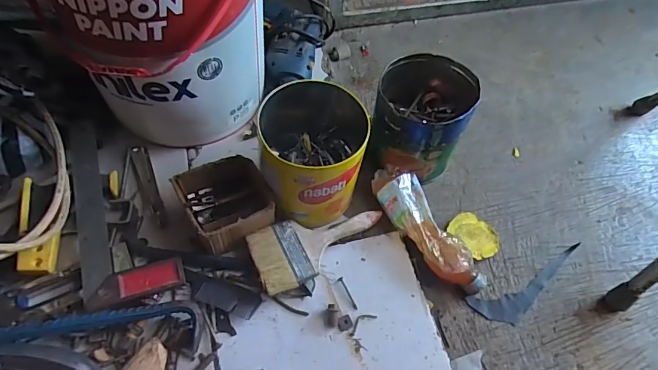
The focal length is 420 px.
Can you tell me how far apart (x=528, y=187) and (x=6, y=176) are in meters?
0.815

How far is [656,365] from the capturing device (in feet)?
1.864

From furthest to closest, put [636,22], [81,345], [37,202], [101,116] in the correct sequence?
[636,22] > [101,116] > [37,202] > [81,345]

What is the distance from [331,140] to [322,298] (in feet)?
0.788

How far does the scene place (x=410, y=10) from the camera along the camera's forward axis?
917 mm

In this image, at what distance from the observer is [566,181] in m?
0.723

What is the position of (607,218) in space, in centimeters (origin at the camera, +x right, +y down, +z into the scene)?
(45.7, 5.5, 68.8)

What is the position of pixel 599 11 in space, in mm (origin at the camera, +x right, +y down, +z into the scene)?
(622, -399, 966)

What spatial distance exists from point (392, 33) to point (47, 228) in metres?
0.708

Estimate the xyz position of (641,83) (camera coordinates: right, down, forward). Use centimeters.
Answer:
(63.9, -20.8, 85.8)

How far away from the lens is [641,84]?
2.813 feet

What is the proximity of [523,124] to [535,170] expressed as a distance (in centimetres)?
10.2

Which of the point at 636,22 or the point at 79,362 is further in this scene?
the point at 636,22

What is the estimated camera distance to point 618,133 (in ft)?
2.579

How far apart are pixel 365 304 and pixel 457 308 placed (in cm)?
13.7

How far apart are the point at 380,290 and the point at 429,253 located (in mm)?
86

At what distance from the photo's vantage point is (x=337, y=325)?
557 mm

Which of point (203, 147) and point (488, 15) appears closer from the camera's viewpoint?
point (203, 147)

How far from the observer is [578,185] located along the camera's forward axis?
0.721 meters

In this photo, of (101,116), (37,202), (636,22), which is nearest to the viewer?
(37,202)

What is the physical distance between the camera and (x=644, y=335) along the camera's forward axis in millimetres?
588

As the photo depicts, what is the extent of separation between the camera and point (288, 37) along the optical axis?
2.474 feet

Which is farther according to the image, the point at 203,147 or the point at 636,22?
the point at 636,22
